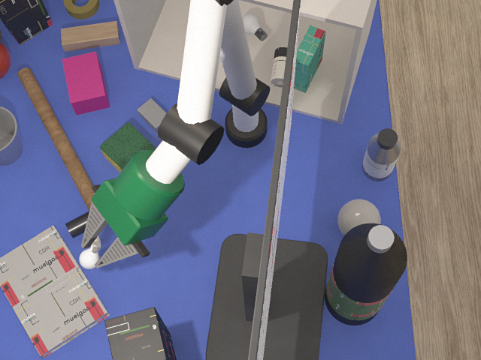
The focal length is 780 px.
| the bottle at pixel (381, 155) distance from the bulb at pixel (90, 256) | 0.5 m. |
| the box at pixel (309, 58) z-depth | 1.3 m. |
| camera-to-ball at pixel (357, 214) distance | 1.2 m. |
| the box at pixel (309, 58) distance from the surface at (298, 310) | 0.4 m. |
